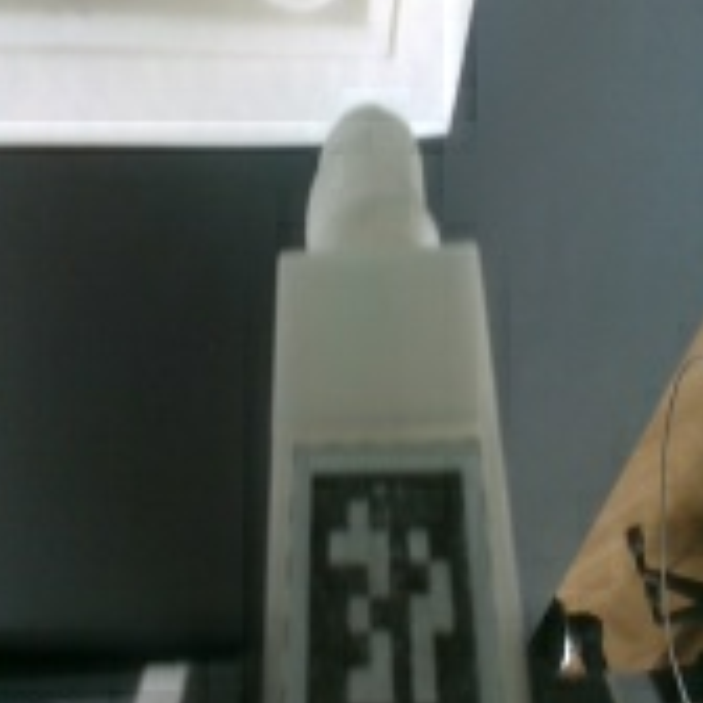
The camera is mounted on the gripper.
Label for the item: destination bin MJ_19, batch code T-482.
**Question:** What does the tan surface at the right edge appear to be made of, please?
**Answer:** Wood or a wood-like material

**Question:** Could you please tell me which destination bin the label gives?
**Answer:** Bin MJ_19

**Question:** Distance, the spot at pixel (x=696, y=232) to the panel @ (x=127, y=43) (millimetres)?
**Answer:** ~216 millimeters

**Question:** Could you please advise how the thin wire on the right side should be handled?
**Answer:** Move it aside gently, without pulling or snagging it.

**Question:** Tell me the distance from the viewpoint to the panel @ (x=127, y=43). (in millimetres)
**Answer:** ~170 millimeters

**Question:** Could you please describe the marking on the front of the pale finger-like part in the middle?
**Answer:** It has a blocky pattern of dark and light squares, like a printed fiducial tag.

